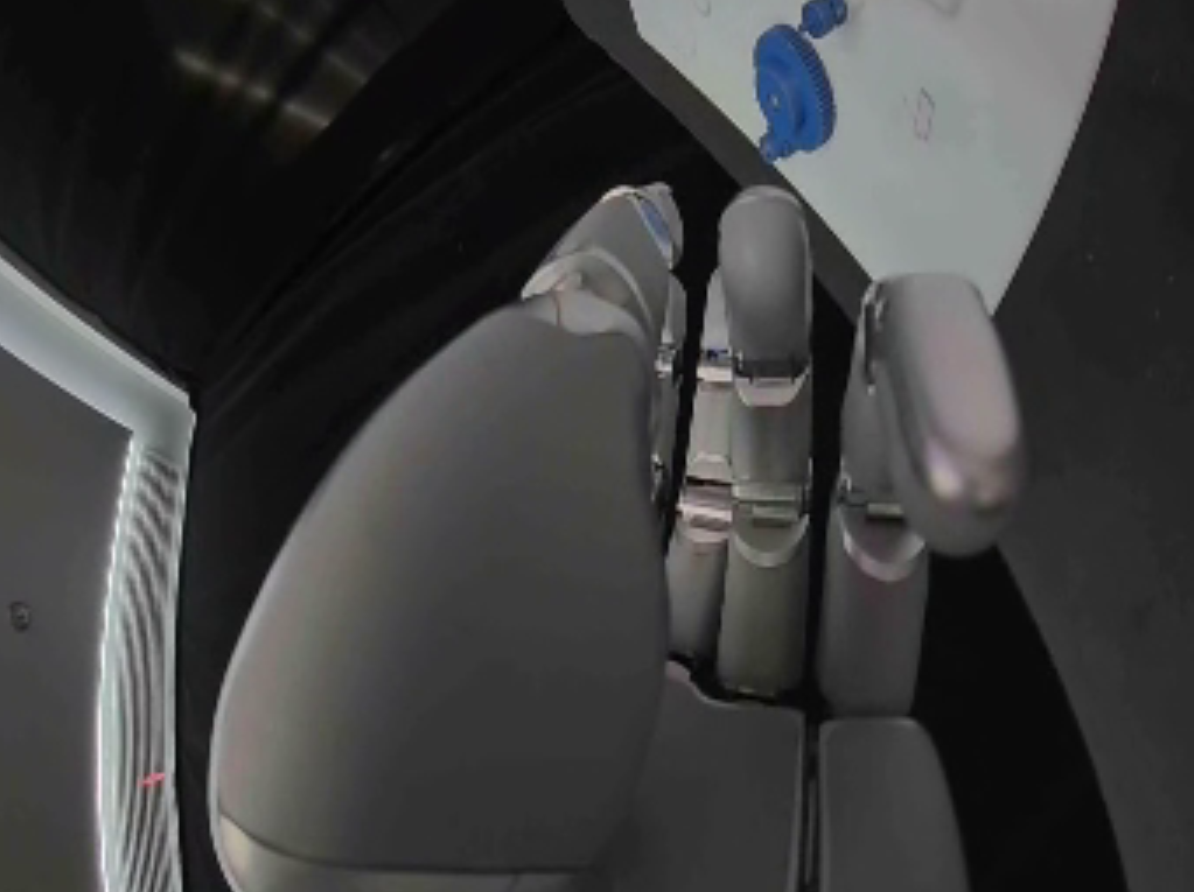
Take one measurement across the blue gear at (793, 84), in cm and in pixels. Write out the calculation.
Real size ~ 5.1 cm
Edges: (789, 28), (799, 147)
Apparent size = sqrt((799 - 789)**2 + (147 - 28)**2) = 119 px
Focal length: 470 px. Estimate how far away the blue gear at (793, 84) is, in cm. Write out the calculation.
Depth = focal length * real size / apparent size = 470 * 5.1 / 119 = 20.1 cm
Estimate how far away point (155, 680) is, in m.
1.007
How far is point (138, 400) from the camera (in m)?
1.066
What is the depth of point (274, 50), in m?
0.851
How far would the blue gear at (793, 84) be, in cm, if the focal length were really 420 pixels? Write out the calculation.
Depth = focal length * real size / apparent size = 420 * 5.1 / 119 = 18.0 cm
